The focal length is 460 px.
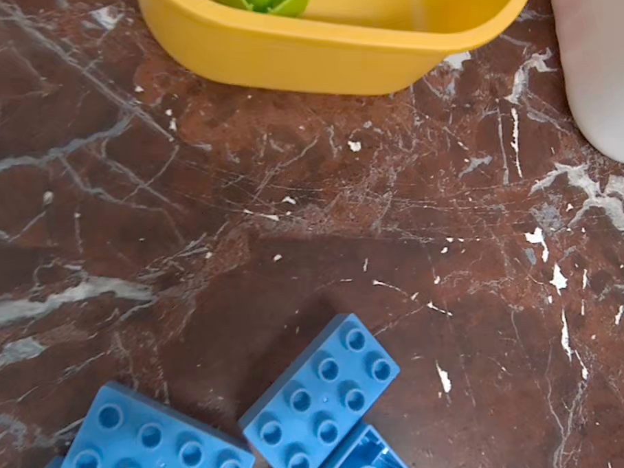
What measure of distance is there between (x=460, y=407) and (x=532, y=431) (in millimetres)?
42

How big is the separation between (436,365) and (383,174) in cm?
9.0

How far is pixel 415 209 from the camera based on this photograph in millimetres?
232

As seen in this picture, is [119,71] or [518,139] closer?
[119,71]

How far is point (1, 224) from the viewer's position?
18.1cm

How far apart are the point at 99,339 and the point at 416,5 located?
212 millimetres

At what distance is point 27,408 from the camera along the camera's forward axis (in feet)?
0.565

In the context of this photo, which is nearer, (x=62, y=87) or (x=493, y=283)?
(x=62, y=87)

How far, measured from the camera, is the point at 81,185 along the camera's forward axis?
191 mm

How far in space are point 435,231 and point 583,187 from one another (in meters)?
0.095

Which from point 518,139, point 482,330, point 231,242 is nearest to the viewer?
point 231,242

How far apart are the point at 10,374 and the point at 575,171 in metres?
0.289

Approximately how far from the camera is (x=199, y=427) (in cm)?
17.4

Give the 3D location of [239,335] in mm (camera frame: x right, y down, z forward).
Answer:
(-32, 42, 199)

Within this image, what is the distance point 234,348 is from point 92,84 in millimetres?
123

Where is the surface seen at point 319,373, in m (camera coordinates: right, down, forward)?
(0.003, 0.052, 0.182)

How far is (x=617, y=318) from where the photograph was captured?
255 mm

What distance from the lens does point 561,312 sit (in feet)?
0.808

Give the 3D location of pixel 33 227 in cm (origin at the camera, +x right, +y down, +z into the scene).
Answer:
(-11.3, -0.2, 18.4)

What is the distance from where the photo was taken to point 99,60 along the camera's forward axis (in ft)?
0.662

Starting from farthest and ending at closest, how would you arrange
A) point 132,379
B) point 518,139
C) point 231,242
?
1. point 518,139
2. point 231,242
3. point 132,379

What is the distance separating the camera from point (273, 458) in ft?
0.578

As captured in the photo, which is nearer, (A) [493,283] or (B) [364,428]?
(B) [364,428]
